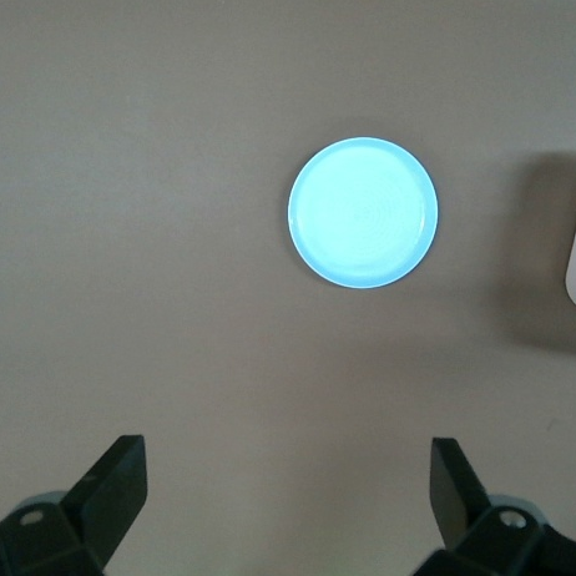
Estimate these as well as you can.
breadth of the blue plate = 7.3 inches
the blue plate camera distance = 24.0 inches
